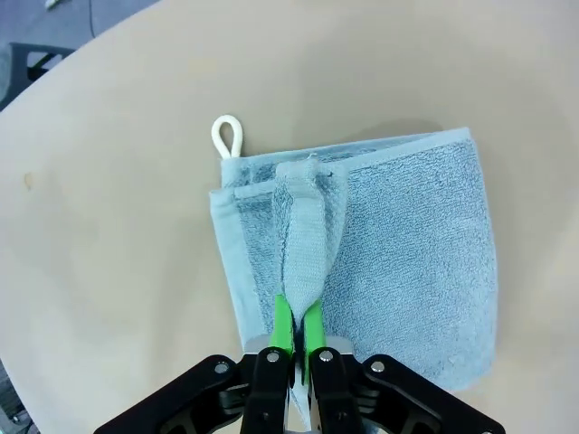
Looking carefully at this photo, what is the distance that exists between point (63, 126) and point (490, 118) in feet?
1.151

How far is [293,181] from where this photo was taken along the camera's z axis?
0.470 ft

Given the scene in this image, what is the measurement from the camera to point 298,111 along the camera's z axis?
20.5cm

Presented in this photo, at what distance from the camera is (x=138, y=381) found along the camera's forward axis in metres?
0.279

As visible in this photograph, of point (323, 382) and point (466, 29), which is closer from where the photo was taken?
point (323, 382)

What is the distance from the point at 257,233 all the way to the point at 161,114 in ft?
0.384

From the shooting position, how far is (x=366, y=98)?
0.642 ft

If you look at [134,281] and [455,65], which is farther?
[134,281]

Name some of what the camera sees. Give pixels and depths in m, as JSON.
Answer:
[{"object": "towel", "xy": [407, 271], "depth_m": 0.176}, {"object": "counter", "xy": [109, 271], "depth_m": 0.260}]

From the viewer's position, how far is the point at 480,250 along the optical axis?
0.168m

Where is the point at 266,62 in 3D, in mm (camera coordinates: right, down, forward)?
(-17, -109, 203)

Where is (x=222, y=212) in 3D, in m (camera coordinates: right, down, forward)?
(-0.045, -0.008, 0.212)

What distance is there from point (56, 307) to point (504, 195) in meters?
0.429

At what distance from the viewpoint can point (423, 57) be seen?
183 millimetres

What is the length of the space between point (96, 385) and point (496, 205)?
0.427 meters

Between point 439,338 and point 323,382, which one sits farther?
point 439,338

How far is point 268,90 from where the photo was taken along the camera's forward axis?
8.12 inches

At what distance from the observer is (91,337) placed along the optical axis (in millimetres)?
282
